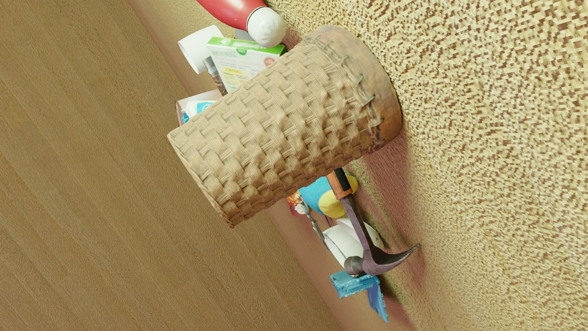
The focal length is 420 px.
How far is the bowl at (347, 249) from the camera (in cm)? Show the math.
Opposite edges: (322, 232), (343, 266)
True size across the view ~ 8.7 cm
Apparent size = sqrt((343 - 322)**2 + (266 - 232)**2) = 40 px
Distance from the camera = focal length * true size / apparent size = 420 * 8.7 / 40 = 91.3 cm
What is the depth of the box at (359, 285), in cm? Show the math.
Opposite edges: (330, 276), (385, 305)
True size across the view ~ 14.6 cm
Apparent size = sqrt((385 - 330)**2 + (305 - 276)**2) = 62 px
Distance from the camera = focal length * true size / apparent size = 420 * 14.6 / 62 = 98.9 cm
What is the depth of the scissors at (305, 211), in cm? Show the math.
Opposite edges: (298, 203), (329, 248)
True size across the view ~ 10.8 cm
Apparent size = sqrt((329 - 298)**2 + (248 - 203)**2) = 55 px
Distance from the camera = focal length * true size / apparent size = 420 * 10.8 / 55 = 82.5 cm
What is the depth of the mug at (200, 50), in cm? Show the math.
Opposite edges: (186, 59), (224, 36)
True size across the view ~ 10.0 cm
Apparent size = sqrt((224 - 186)**2 + (59 - 36)**2) = 44 px
Distance from the camera = focal length * true size / apparent size = 420 * 10.0 / 44 = 95.5 cm
